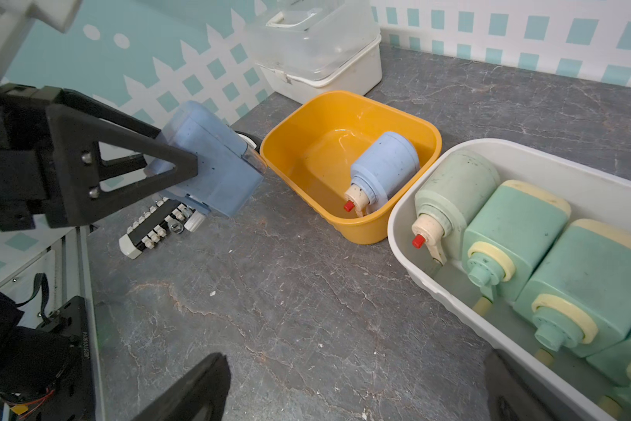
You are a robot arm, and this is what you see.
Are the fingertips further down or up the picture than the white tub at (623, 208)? down
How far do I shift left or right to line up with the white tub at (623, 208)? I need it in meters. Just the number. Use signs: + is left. -0.229
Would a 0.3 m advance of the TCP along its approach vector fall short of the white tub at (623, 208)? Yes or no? no
